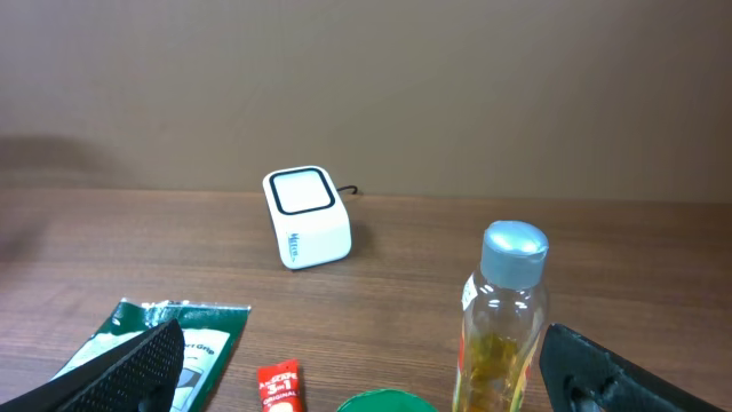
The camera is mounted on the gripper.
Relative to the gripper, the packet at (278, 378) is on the left.
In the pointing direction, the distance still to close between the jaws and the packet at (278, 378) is 14 cm.
